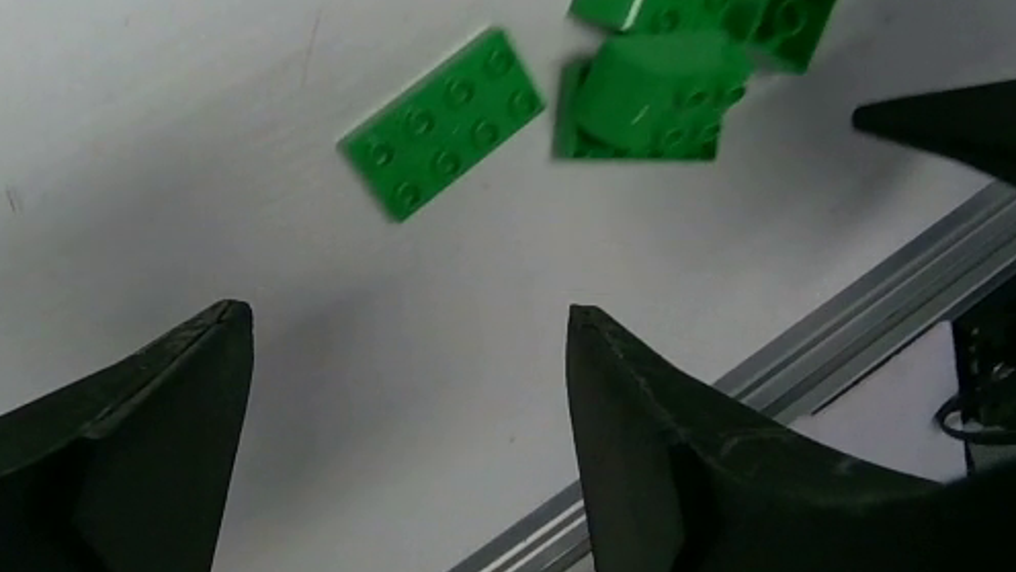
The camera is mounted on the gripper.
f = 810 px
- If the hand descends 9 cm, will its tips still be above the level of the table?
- yes
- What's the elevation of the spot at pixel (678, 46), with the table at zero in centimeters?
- 4 cm
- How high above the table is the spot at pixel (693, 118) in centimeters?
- 4 cm
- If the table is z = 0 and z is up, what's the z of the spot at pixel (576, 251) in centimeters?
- 0 cm
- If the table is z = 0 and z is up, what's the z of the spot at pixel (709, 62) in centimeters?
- 4 cm
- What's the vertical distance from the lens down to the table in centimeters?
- 24 cm
